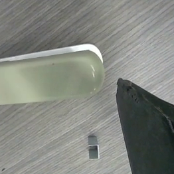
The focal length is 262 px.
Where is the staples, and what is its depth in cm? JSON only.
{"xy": [93, 147], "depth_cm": 22.3}
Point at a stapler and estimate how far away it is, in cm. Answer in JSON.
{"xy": [38, 75], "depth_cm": 16.8}
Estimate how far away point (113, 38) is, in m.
0.210
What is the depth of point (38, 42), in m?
0.215
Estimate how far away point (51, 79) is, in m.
0.166
